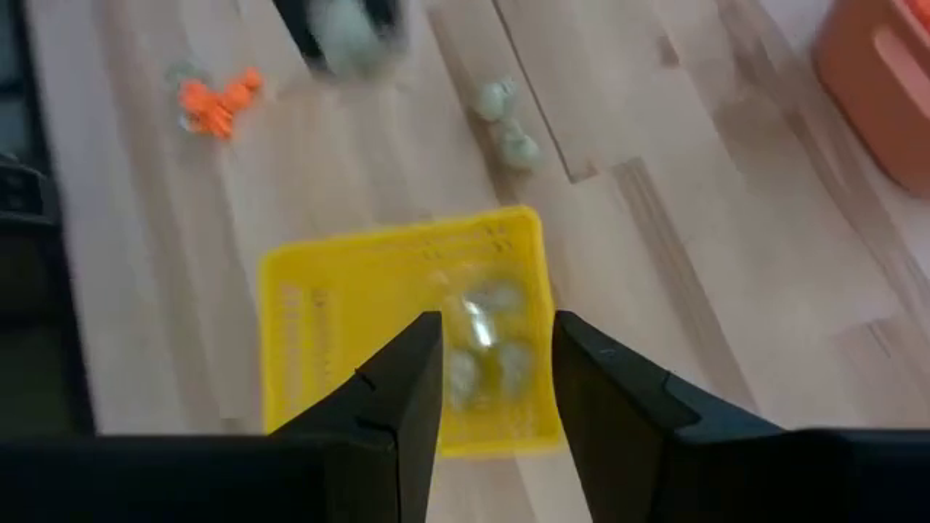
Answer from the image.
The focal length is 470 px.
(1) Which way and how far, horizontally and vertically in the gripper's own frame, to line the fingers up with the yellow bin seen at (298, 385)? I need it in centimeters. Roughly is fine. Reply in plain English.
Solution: Move 10 centimeters to the left and 10 centimeters down.
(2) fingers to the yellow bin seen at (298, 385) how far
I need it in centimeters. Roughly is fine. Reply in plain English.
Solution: Estimated at 19 centimeters.
